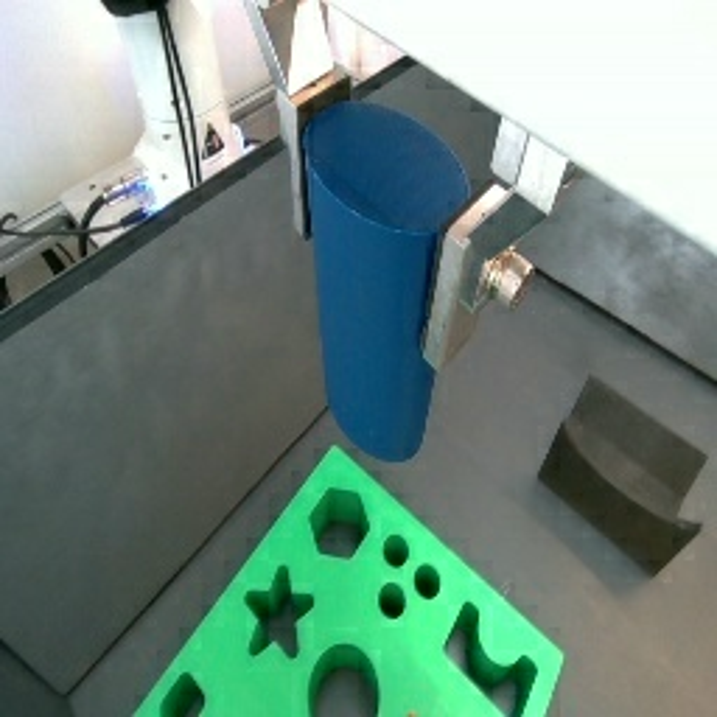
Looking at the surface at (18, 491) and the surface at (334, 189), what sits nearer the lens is the surface at (334, 189).
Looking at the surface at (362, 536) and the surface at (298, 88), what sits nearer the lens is the surface at (298, 88).
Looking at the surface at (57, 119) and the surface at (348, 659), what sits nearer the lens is the surface at (348, 659).
